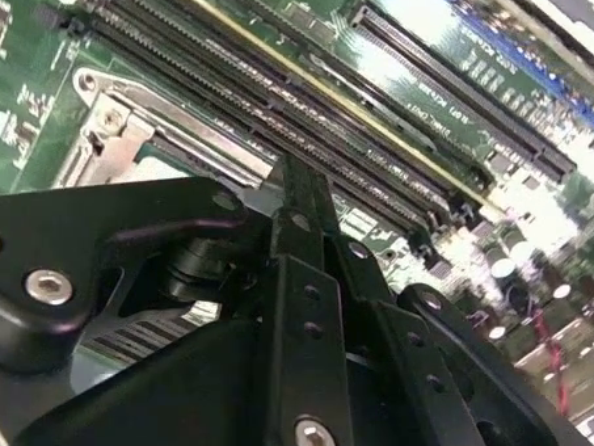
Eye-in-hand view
The z-distance from the camera to the spot at pixel column 442, row 263 is 18.5 centimetres.
The distance between the lens and the spot at pixel column 418, row 158 is 18.1 centimetres.
Between the spot at pixel column 415, row 33 and the spot at pixel column 180, row 392, the more distant from the lens is the spot at pixel column 415, row 33.
The photo places the spot at pixel column 21, row 15 at a depth of 15.6 centimetres.
Straight-line distance, the spot at pixel column 21, row 15 to the spot at pixel column 415, row 33: 12.4 centimetres.
From where the picture was taken, the spot at pixel column 577, row 30 is about 9.4 centimetres away.
Measured from the camera, the spot at pixel column 171, row 303 is 10.5 centimetres away.
The real-world distance between the spot at pixel column 418, row 158 and the spot at pixel column 171, row 303 is approximately 10.9 centimetres.
